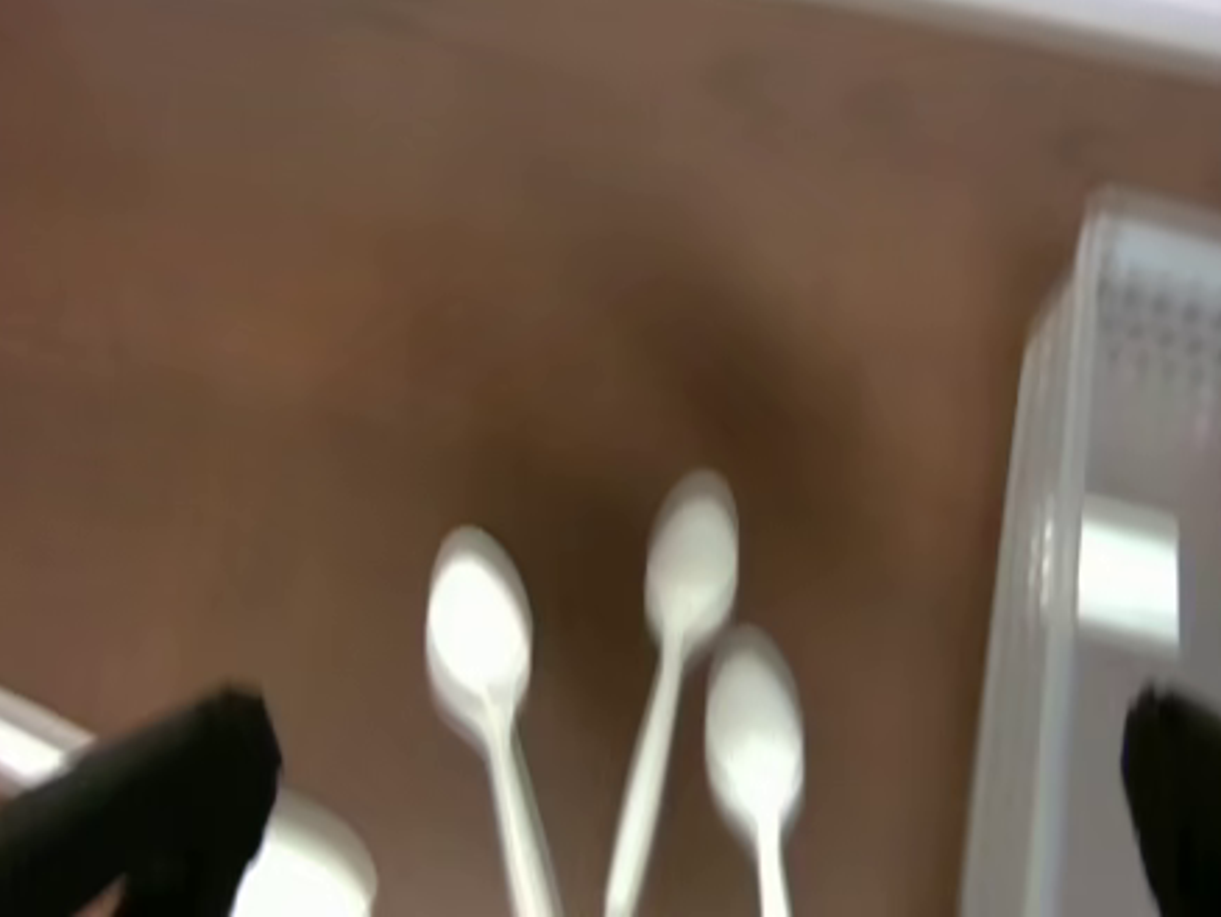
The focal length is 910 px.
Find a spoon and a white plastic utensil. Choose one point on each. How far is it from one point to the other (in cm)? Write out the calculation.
Spoon: pixel (692, 558), depth ≈ 37.3 cm
White plastic utensil: pixel (754, 706), depth ≈ 35.1 cm
Offset across the image ≈ 5.9 cm
Depth offset = 37.3 - 35.1 = 2.2 cm
Distance = √(offset across the image² + depth offset²) = √(5.9² + 2.2²) = 6.3 cm
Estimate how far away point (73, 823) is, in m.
0.07
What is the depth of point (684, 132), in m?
0.48
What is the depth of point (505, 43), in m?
0.50
